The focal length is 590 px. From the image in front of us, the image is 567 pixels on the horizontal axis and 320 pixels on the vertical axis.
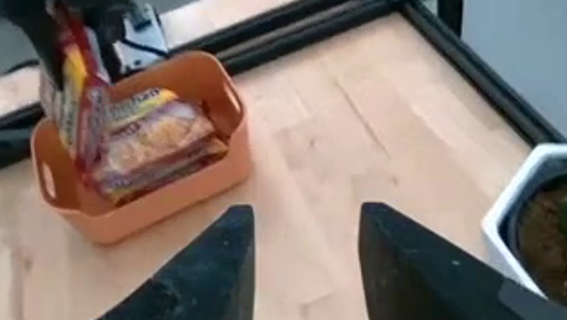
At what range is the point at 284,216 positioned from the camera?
0.550m

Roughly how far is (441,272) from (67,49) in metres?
0.431

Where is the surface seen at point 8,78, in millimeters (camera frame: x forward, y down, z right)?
(777, -112, -380)

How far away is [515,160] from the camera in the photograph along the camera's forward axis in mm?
541

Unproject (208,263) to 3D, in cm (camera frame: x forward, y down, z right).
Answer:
(7.9, 1.4, -1.0)

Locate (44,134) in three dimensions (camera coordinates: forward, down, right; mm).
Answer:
(570, -25, -240)

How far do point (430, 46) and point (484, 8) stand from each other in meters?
1.482

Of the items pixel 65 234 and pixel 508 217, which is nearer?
pixel 508 217

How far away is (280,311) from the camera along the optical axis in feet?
1.598

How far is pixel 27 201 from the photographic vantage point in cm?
62.5

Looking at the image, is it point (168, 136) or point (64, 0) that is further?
point (168, 136)

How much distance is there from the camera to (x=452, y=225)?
510mm

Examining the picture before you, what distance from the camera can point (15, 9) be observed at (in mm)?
408

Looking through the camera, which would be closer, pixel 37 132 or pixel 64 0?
pixel 64 0

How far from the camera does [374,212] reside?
0.338 ft

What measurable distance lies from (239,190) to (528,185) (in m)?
0.289

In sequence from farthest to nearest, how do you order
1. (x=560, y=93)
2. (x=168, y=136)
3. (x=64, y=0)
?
1. (x=560, y=93)
2. (x=168, y=136)
3. (x=64, y=0)

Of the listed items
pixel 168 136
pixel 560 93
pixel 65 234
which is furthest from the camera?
pixel 560 93

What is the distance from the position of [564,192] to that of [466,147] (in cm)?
19.6

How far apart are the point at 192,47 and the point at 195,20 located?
0.078 m

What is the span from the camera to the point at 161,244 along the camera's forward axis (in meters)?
0.555

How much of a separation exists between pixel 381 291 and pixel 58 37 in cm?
41.8

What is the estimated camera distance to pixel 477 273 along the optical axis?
77 millimetres
